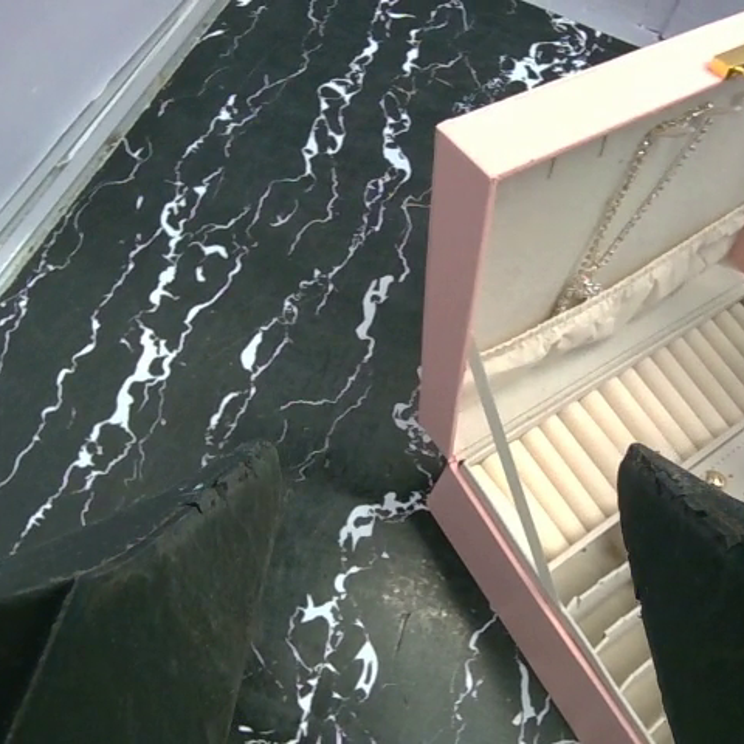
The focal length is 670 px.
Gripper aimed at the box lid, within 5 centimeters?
Yes
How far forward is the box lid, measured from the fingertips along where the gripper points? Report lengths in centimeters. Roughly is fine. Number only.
9
